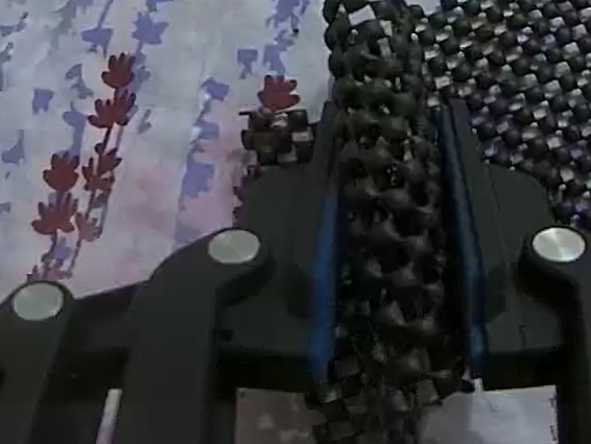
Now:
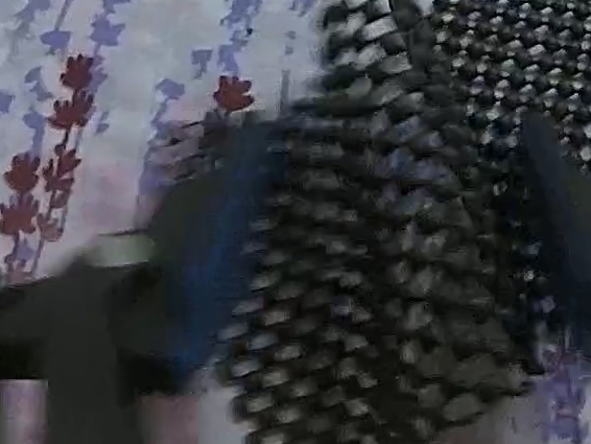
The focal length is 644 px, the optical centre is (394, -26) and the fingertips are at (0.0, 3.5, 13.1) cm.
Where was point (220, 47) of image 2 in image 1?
[266, 46]
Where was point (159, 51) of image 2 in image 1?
[203, 50]
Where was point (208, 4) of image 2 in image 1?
[254, 3]
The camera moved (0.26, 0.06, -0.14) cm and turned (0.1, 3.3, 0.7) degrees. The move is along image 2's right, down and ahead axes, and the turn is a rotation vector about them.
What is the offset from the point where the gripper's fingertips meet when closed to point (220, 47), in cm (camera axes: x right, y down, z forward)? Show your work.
Match in image 1: (266, 46)
Lens distortion: small
With the camera's turn undone = (266, 46) rotated by (-0.1, -3.3, -0.7) degrees = (228, 50)
Parallax in x = 228 - 220 = 8 px, too small to triangulate
Depth by eye: about 14.4 cm
Right of the camera = (x - centre x) * depth / focal length = (220 - 394) * 14.4 / 644 = -3.9 cm
Down from the camera = (y - centre y) * depth / focal length = (47 - (-26)) * 14.4 / 644 = 1.6 cm
From the fingertips = (right, down, depth) - fingertips = (-3.9, 1.6, 14.4) - (0.0, 3.5, 13.1) = (-3.9, -1.9, 1.3) cm
Between the fingers? no
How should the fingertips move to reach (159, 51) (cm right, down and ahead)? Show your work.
Match in image 1: (203, 50)
Lens distortion: too large to triangulate
Depth by eye: about 14.2 cm
Right of the camera: about -5.5 cm
Down from the camera: about 1.8 cm
From the fingertips = (right, down, depth) - fingertips = (-5.5, 1.8, 14.2) - (0.0, 3.5, 13.1) = (-5.5, -1.7, 1.1) cm
Between the fingers? no
